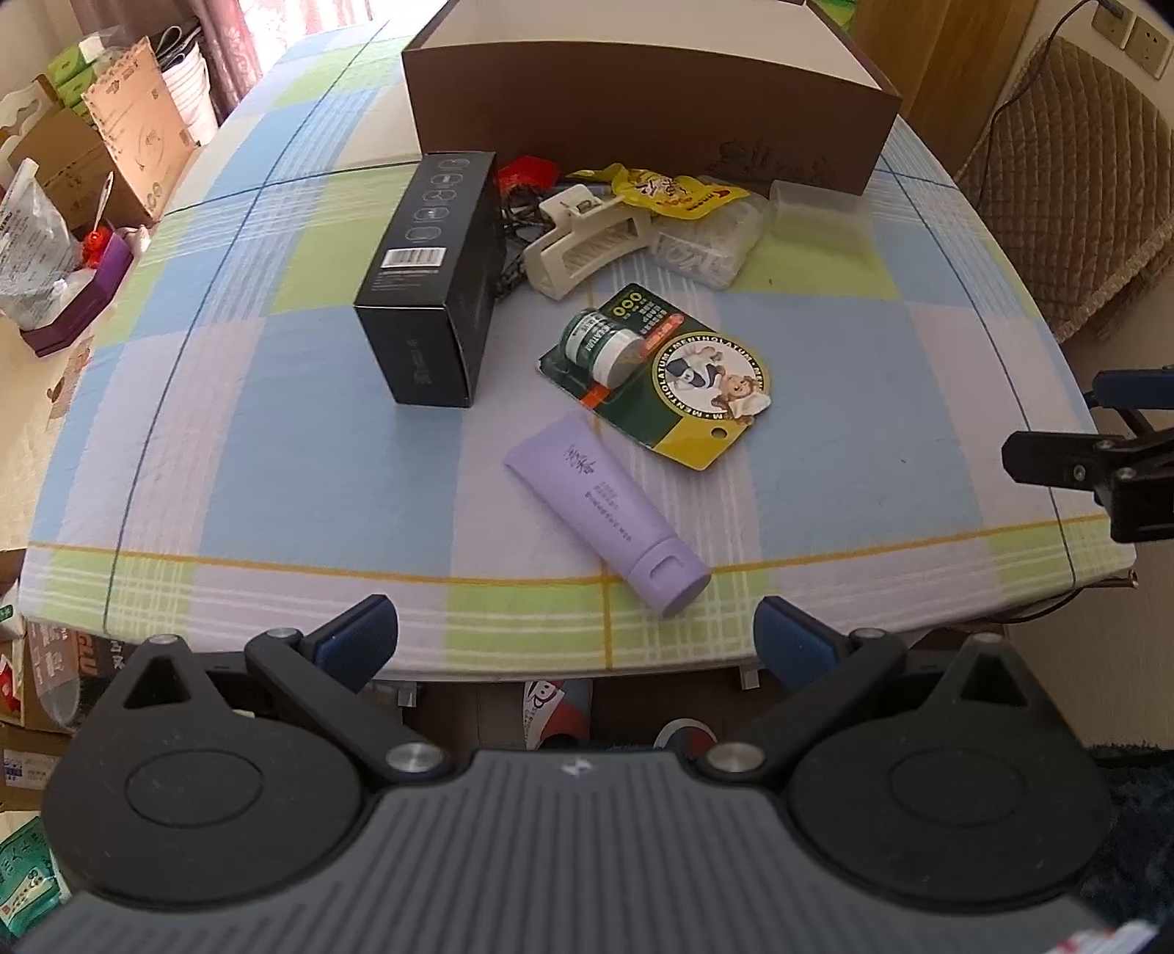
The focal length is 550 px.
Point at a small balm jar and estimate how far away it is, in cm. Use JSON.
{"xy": [596, 343], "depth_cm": 26.7}
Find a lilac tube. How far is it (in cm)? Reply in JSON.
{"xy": [564, 461], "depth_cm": 25.4}
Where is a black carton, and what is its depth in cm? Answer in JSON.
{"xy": [425, 293], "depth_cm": 21.8}
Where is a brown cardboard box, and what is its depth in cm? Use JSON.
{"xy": [752, 94], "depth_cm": 28.5}
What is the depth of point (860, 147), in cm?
30.6
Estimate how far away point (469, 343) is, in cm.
26.2
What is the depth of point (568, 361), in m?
0.293
